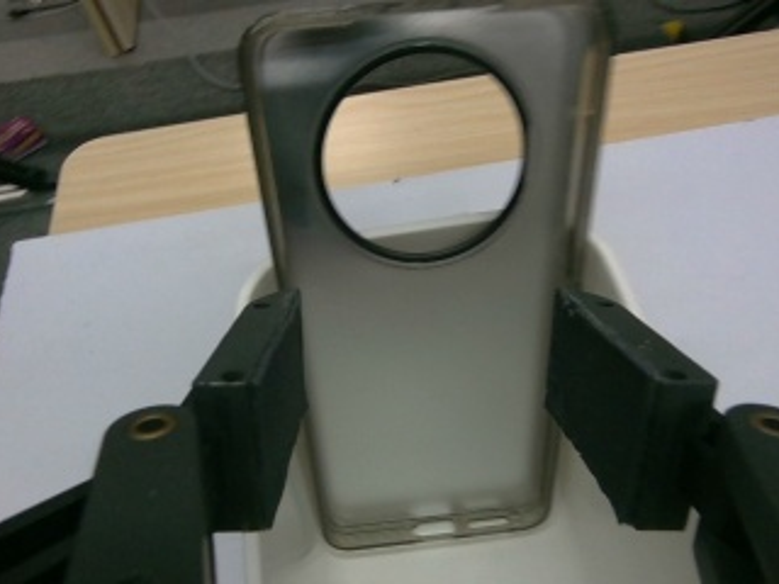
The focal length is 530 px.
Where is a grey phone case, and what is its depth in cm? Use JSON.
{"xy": [429, 429], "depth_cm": 16.5}
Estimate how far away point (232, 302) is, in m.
0.247
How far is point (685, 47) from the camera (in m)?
0.367
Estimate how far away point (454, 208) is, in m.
0.273
